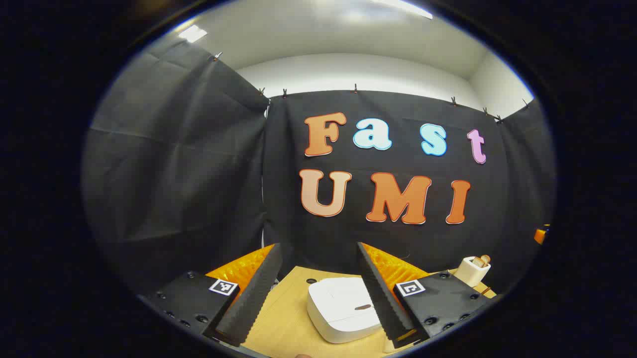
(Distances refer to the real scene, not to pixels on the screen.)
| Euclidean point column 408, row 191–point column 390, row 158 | 236 mm |
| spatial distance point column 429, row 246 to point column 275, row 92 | 1722 mm |
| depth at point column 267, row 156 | 1066 mm |
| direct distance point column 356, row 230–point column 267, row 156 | 800 mm |
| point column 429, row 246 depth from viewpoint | 721 mm |
